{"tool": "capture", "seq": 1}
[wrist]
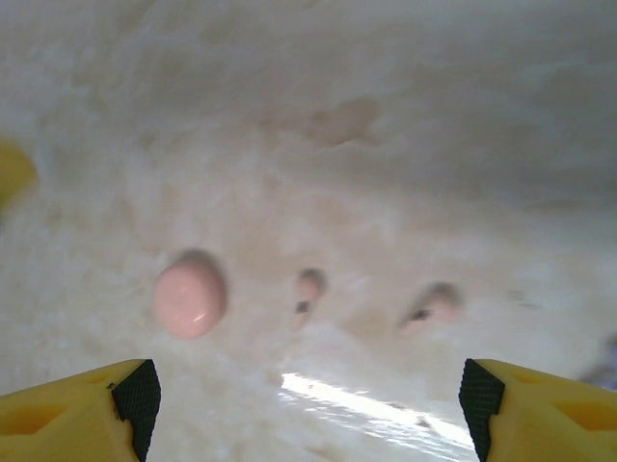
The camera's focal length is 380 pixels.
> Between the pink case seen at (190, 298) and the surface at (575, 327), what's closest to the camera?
Going with the surface at (575, 327).
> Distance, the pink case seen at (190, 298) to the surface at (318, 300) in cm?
It's about 8.0 centimeters.
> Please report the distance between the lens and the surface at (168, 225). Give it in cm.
Approximately 26.5 centimeters.
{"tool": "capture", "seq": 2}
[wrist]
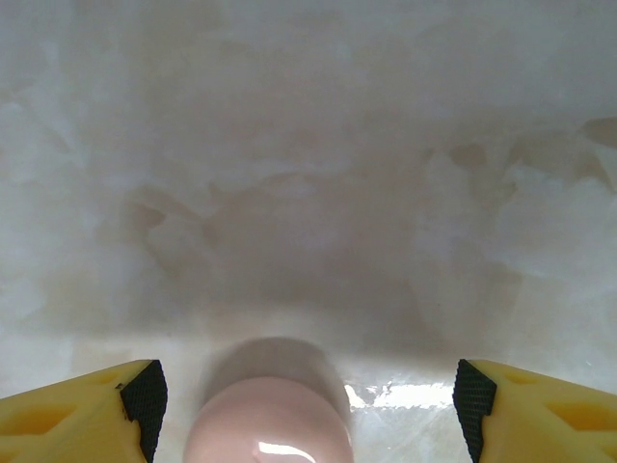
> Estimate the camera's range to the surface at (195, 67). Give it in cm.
It's 10.9 centimeters away.
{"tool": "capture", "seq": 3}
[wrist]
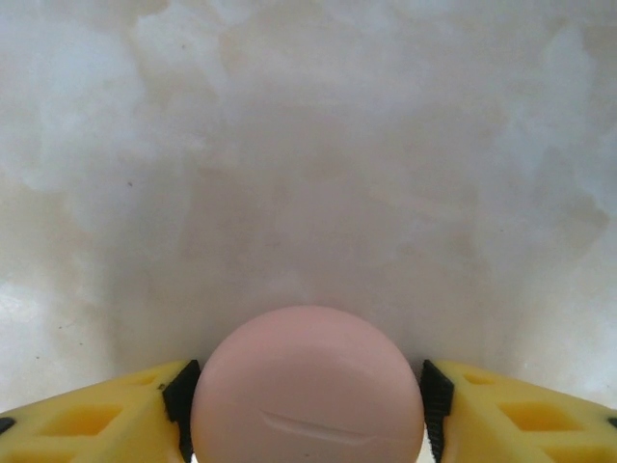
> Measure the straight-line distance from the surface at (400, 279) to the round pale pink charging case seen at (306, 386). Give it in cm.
Approximately 3.2 centimeters.
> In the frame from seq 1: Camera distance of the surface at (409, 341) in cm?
Roughly 20.1 centimeters from the viewpoint.
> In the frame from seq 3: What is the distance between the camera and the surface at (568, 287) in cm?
About 8.9 centimeters.
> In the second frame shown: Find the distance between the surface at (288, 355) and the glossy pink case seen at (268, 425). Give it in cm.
It comes to 2.0 centimeters.
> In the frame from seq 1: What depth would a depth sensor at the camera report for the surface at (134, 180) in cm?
About 27.8 centimeters.
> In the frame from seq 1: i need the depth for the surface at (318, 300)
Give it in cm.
I'd estimate 22.1 centimeters.
